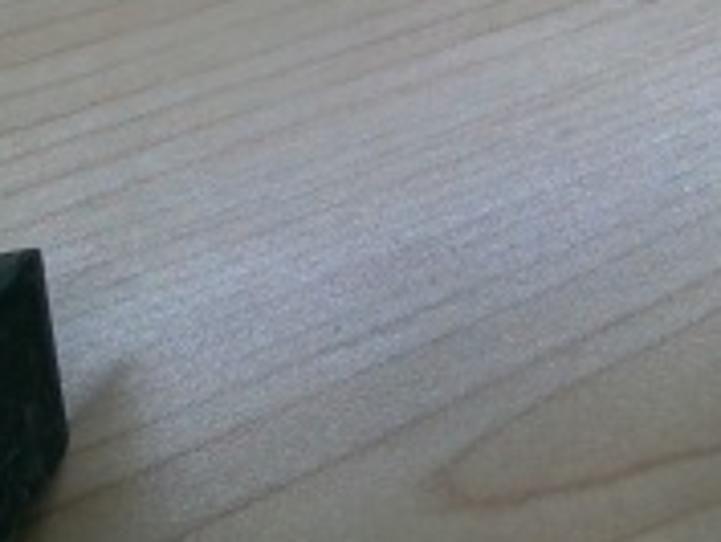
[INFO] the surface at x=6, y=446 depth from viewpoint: 0.080 m
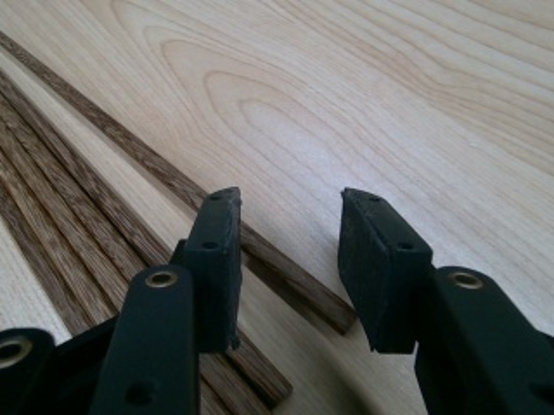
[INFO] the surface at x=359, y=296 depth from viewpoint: 0.083 m
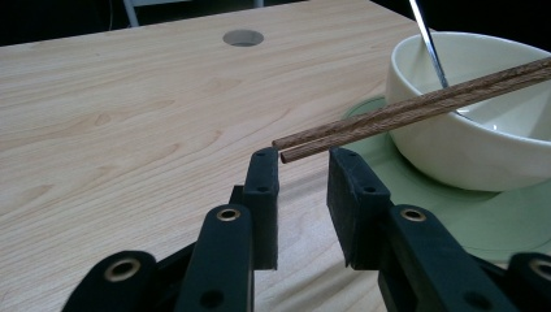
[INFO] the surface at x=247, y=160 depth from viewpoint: 0.205 m
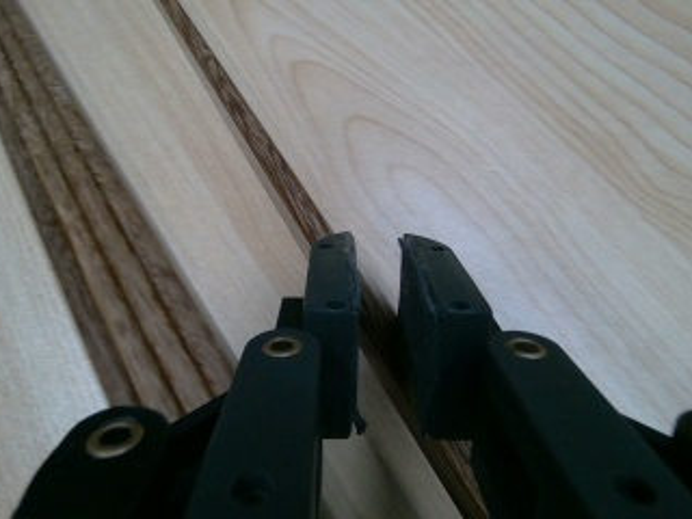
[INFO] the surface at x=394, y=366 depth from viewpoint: 0.093 m
